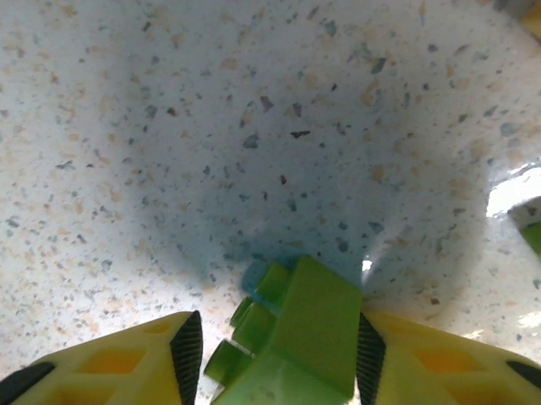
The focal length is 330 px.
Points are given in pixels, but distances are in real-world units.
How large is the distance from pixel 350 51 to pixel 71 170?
8.5 centimetres

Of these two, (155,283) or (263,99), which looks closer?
(263,99)

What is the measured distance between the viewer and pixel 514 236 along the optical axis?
0.071 m

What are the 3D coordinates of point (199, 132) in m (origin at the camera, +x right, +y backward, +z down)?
(-0.018, -0.081, -0.018)

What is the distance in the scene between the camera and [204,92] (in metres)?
0.076

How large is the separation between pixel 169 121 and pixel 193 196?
20 mm

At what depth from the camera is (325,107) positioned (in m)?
0.070

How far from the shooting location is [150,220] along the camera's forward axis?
0.321 ft

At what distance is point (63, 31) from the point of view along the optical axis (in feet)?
0.259

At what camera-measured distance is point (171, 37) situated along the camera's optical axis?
7.3cm

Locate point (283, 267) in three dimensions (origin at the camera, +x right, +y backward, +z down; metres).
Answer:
(0.003, -0.087, 0.016)

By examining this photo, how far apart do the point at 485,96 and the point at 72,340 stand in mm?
168

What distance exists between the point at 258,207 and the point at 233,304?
3.6cm

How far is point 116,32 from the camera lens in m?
0.076

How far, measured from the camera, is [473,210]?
71mm

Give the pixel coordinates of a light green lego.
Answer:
(296, 337)

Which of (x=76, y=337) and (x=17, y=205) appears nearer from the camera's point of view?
(x=17, y=205)
